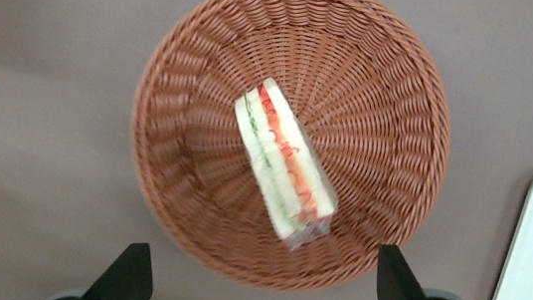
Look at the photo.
Operator: What side-to-side motion aligns the claw with the basket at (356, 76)? A rough figure will do.
Robot: 74 mm to the right
Operator: How far is the basket beyond where the jaws currently end, along the gripper axis? A rough figure will do.
Robot: About 239 mm
